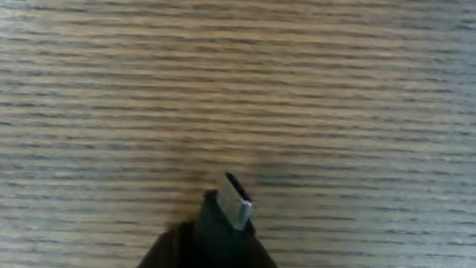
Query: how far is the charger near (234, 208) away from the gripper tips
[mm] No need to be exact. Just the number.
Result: 16
